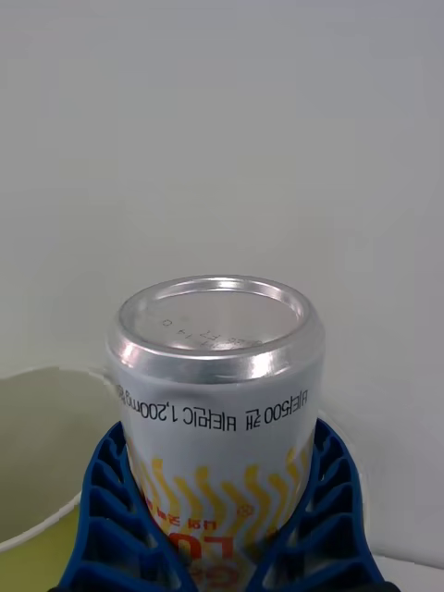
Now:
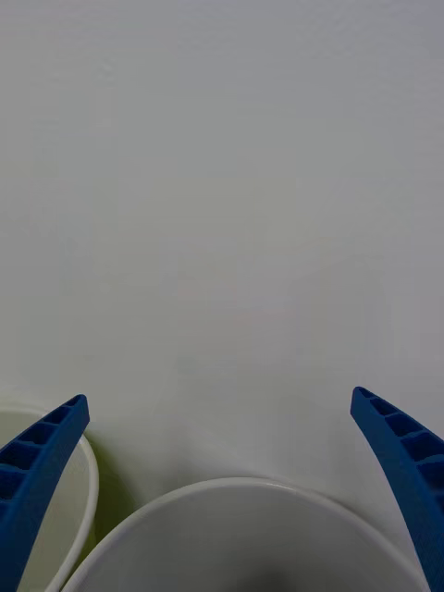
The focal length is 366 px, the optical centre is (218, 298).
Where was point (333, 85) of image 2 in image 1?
[255, 141]
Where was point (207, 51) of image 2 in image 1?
[176, 118]
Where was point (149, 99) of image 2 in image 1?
[139, 146]
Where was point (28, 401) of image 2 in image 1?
[59, 361]
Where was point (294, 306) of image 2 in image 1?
[245, 275]
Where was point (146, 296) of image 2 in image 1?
[147, 276]
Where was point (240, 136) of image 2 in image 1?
[202, 170]
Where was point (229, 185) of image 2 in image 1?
[197, 201]
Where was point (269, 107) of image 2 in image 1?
[218, 153]
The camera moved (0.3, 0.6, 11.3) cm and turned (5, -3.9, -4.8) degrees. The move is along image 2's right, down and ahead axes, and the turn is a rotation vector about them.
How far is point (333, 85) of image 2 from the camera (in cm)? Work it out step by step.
Match in image 1: (255, 141)
Lens distortion: small
With the camera's turn undone = (255, 141) rotated by (-5, 3.9, 4.8) degrees = (290, 181)
Disparity in y = 181 − 85 = 96 px
Pixels from centre = 181 − 298 = -117 px
Depth = (focal length × move down − pixels from centre × move ahead) / disparity = (366 × 0.6 − (-117) × 11.3) / 96 = (219.6 − (-1322.1)) / 96 = 1541.7 / 96 = 16.1 cm
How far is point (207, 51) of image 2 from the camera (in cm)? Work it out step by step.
Match in image 1: (176, 118)
Lens distortion: too large to triangulate
Depth by eye ≈ 17.5 cm
